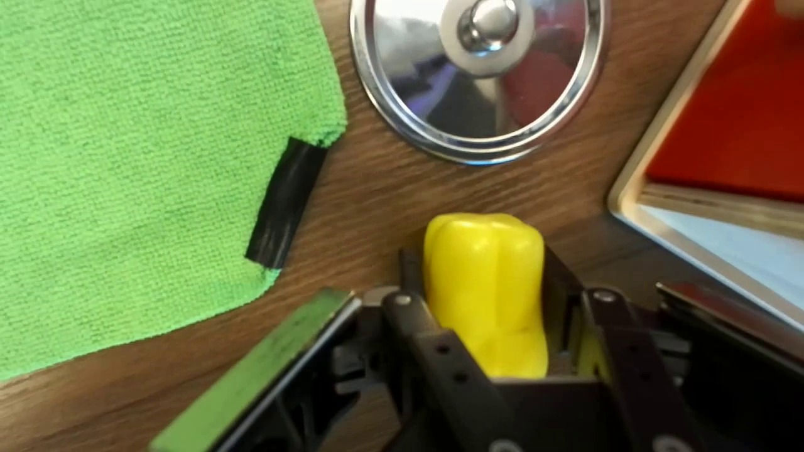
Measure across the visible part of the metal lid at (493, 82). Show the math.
True span ≈ 8.9 cm
Opposite edges: (362, 82), (593, 82)
Span in the image = 593 - 362 = 231 px
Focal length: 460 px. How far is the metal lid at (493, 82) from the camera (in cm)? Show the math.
Depth = focal length * true span / span in the image = 460 * 8.9 / 231 = 17.7 cm
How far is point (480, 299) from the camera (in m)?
0.151
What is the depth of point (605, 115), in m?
0.186
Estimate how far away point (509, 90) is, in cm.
17.5
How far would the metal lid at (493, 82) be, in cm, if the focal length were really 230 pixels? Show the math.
Depth = focal length * true span / span in the image = 230 * 8.9 / 231 = 8.9 cm
